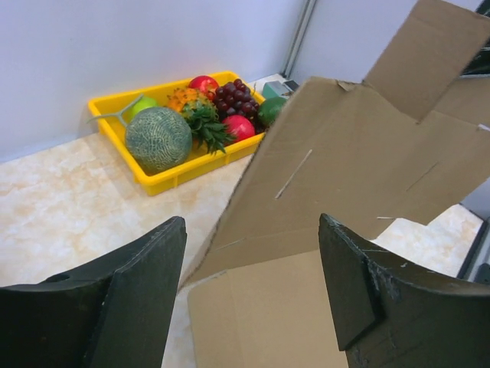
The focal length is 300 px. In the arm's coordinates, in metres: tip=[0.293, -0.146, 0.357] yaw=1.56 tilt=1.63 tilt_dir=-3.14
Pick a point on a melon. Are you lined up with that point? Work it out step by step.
Melon: pixel (158, 136)
Where the gripper would land if it went straight down: (210, 351)
Gap right in the image ≈ -0.121 m
Gap up in the image ≈ 0.316 m
Image right, in the arm's axes = (cos(yaw), sin(yaw)) = (cos(1.56), sin(1.56)) = (0.011, 1.000)
Image up, in the arm's axes = (-sin(yaw), cos(yaw)) = (-1.000, 0.011)
Move = gap right × image right + gap up × image up = -0.121 × (0.011, 1.000) + 0.316 × (-1.000, 0.011) = (-0.317, -0.118) m
Target = tip + move = (0.293, -0.146) + (-0.317, -0.118) = (-0.024, -0.264) m
Length of the move = √((-0.317)² + (-0.118)²) = 0.338 m
Lined up (within 0.02 m)? 0.338 ≥ 0.02, so no
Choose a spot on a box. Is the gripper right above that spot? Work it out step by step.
Box: pixel (393, 146)
Where the gripper would land if it went straight down: (210, 351)
Gap right in the image ≈ 0.150 m
Gap up in the image ≈ 0.144 m
Image right, in the arm's axes = (cos(yaw), sin(yaw)) = (cos(1.56), sin(1.56)) = (0.011, 1.000)
Image up, in the arm's axes = (-sin(yaw), cos(yaw)) = (-1.000, 0.011)
Move = gap right × image right + gap up × image up = 0.150 × (0.011, 1.000) + 0.144 × (-1.000, 0.011) = (-0.142, 0.152) m
Target = tip + move = (0.293, -0.146) + (-0.142, 0.152) = (0.151, 0.006) m
Length of the move = √((-0.142)² + 0.152²) = 0.208 m
Lined up (within 0.02 m)? 0.208 ≥ 0.02, so no
